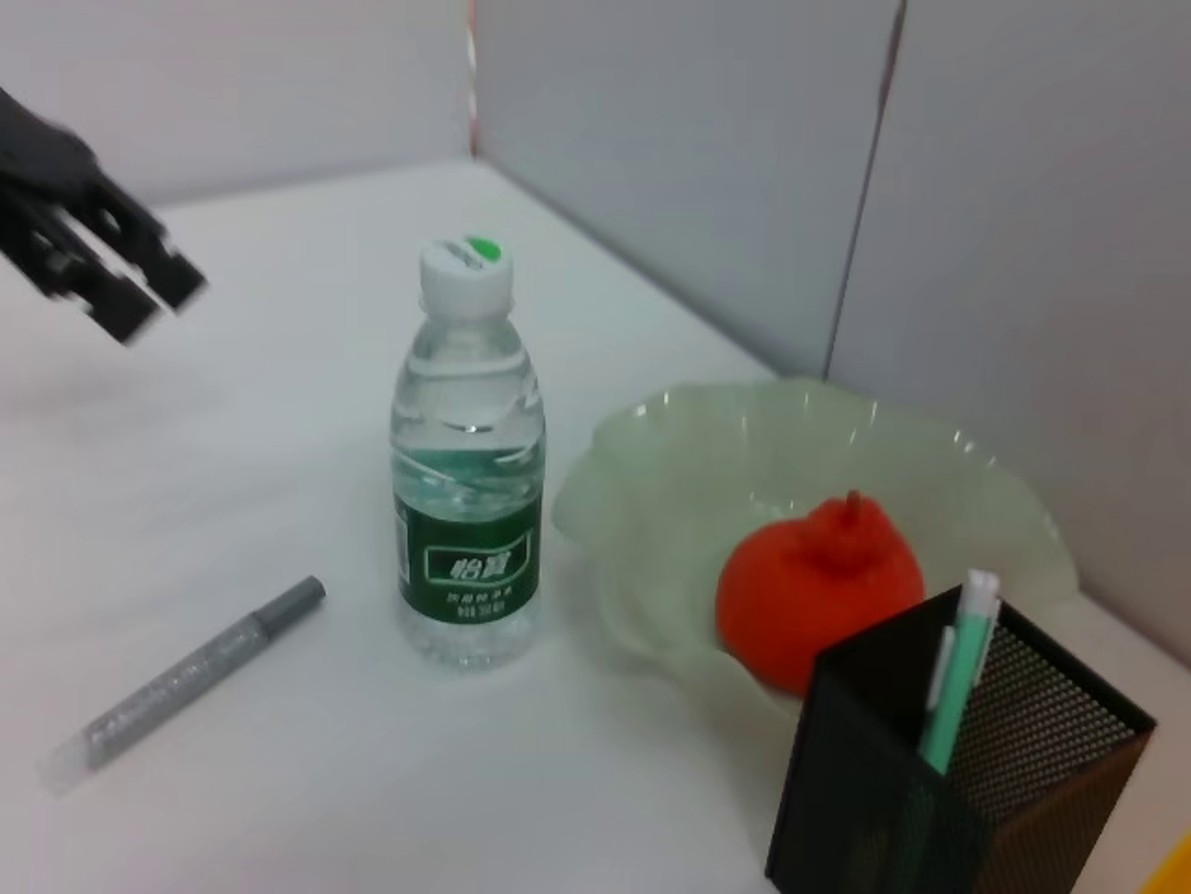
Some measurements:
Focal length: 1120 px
(1) Tell me if the bottle cap seen at (466, 270) is wider than 3 inches. (Y/N)
Solution: N
(2) How far off is the bottle cap seen at (466, 270) from the pen holder seen at (1052, 744)?
Solution: 9.6 inches
(3) Estimate how far from the lens the pen holder seen at (1052, 744) is.
Solution: 14.1 inches
(4) From where this photo was taken, how far away is the bottle cap seen at (466, 270)?
Solution: 14.8 inches
